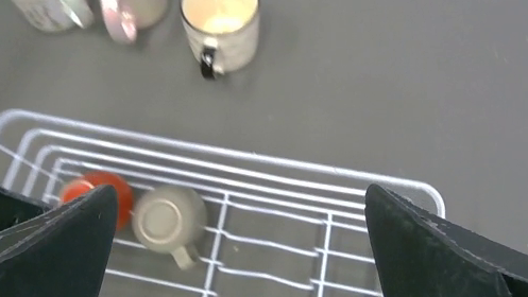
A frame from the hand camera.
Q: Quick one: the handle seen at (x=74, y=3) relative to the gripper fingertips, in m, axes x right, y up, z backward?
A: (-0.200, 0.175, -0.330)
